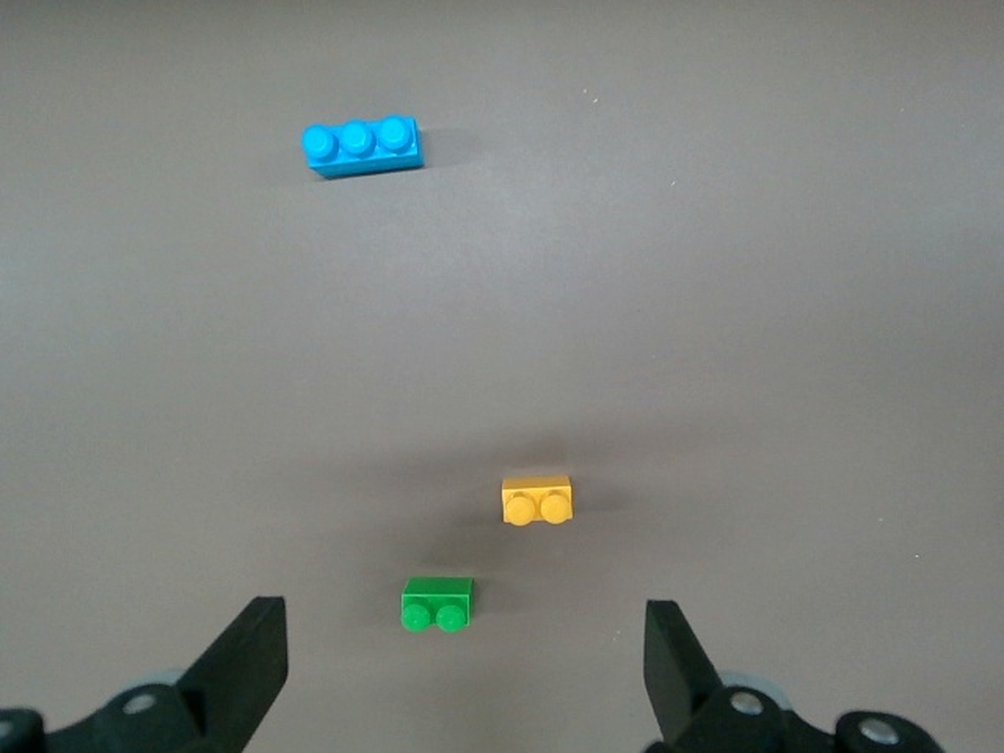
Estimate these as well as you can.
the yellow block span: 6.2 cm
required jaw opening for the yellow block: 3.9 cm
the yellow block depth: 55.8 cm
